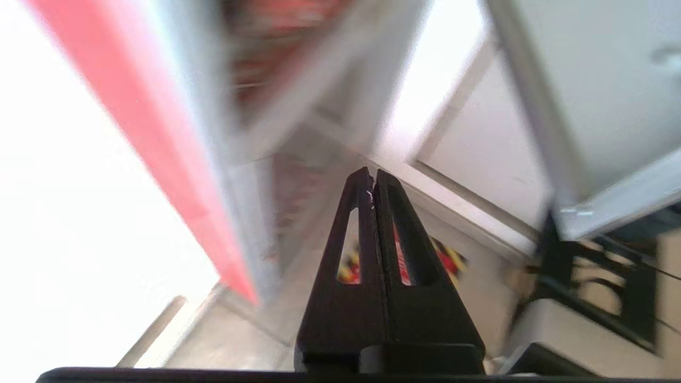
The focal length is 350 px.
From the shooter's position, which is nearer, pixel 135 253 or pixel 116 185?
pixel 116 185

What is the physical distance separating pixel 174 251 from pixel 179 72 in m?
0.56

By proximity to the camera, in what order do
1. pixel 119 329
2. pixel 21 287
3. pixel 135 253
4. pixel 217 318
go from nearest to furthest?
pixel 21 287 → pixel 135 253 → pixel 119 329 → pixel 217 318

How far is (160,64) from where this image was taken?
0.23m

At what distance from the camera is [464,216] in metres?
1.29

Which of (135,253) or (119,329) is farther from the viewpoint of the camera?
(119,329)

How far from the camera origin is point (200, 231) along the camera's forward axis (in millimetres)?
564

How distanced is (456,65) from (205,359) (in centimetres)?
114.8

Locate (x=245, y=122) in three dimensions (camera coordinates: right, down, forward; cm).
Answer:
(-9.1, -6.7, 33.0)

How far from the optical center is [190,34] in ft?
0.71

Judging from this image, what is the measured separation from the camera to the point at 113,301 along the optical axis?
0.65m

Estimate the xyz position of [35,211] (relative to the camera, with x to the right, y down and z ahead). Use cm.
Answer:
(-37.0, 2.4, 41.6)

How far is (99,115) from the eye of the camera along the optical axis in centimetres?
38.5

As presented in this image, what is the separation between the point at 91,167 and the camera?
422 millimetres

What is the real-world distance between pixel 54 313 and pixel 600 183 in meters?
0.76

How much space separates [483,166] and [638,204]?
82.6cm

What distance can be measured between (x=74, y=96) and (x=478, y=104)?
88.8cm

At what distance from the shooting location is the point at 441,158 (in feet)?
3.84

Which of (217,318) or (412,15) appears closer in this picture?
(412,15)

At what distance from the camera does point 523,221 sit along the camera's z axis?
3.941 ft

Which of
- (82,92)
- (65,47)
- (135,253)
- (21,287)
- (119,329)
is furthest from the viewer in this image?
(119,329)

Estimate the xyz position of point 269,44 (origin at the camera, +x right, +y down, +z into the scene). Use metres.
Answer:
(-0.085, -0.179, 0.418)

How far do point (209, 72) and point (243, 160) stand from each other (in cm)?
12.7
